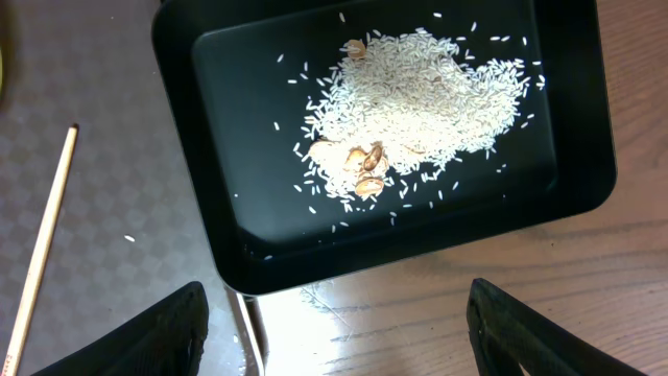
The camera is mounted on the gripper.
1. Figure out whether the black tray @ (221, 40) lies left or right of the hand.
Relative to the gripper, the black tray @ (221, 40) is on the left.
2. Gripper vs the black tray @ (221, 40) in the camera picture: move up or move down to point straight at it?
Judging by the wrist camera, the tool tip reaches alignment with the black tray @ (221, 40) by moving up.
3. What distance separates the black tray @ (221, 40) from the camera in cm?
From where the picture was taken, the black tray @ (221, 40) is about 23.3 cm away.
